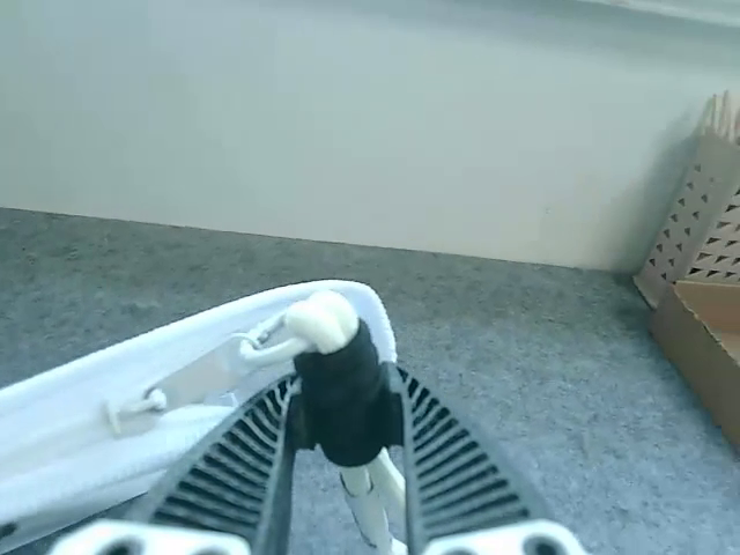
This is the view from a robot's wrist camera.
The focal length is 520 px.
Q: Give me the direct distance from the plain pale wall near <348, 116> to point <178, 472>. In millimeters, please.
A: about 404 mm
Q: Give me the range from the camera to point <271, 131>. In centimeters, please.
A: about 45.3 cm
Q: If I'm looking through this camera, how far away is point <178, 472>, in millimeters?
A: about 87 mm
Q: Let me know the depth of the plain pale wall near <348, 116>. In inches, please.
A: about 17.8 in
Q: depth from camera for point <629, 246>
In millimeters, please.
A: about 545 mm
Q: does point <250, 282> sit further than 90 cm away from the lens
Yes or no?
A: no
